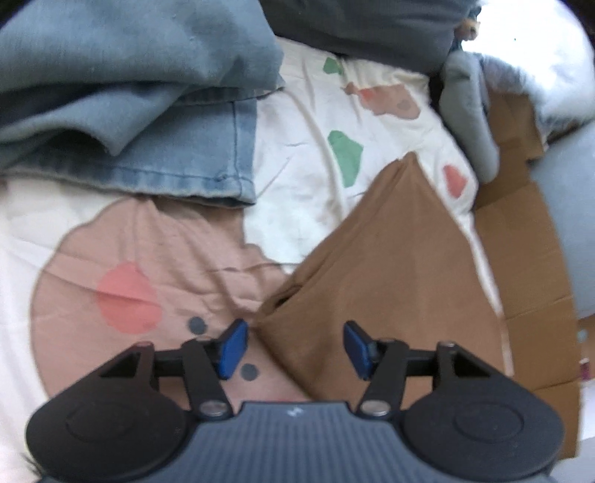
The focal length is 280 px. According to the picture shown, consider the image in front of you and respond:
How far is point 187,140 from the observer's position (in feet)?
0.57

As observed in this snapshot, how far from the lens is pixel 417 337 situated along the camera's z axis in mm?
266

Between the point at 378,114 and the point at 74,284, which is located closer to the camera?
the point at 74,284

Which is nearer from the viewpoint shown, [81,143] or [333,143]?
[81,143]

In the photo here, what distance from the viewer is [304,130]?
25.6 centimetres

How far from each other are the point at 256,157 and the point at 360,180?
0.12 metres

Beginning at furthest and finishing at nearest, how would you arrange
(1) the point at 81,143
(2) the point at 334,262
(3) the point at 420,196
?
(3) the point at 420,196
(2) the point at 334,262
(1) the point at 81,143

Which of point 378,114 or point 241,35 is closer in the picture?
point 241,35

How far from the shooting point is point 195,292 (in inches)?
5.88

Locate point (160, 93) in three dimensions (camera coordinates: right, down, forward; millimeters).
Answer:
(-85, -96, 136)

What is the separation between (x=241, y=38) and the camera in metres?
0.15

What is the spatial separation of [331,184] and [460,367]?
19.7cm

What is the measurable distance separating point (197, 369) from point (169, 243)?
0.09 meters

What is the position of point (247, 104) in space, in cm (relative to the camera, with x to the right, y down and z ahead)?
(-4.5, -12.7, 22.0)

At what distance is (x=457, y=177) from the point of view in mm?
421

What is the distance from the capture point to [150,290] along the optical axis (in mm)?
133

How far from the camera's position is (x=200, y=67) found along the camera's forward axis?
14.3 cm

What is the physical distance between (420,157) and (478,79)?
10.07 inches

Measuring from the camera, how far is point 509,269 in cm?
57.0

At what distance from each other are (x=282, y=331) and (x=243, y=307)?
30mm

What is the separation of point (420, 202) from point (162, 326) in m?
0.33

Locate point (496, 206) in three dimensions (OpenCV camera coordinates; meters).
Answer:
(0.515, -0.112, 0.592)

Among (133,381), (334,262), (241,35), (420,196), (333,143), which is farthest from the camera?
(420,196)
